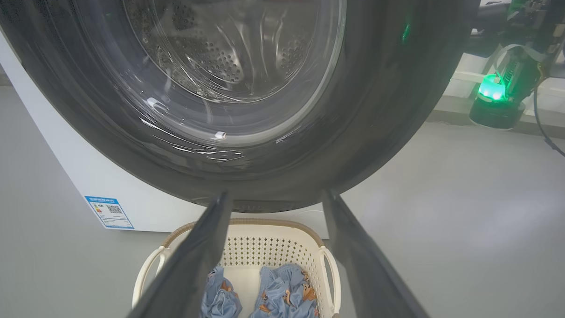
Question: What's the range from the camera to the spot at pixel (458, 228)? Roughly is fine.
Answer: 25 inches.

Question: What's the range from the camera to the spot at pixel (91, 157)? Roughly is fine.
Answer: 15 inches.

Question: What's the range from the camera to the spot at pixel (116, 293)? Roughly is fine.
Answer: 17 inches.

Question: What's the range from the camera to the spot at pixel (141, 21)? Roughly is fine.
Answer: 11 inches.

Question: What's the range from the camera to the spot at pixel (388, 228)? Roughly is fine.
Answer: 24 inches.

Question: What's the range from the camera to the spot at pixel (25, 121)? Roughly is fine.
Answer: 32 inches.

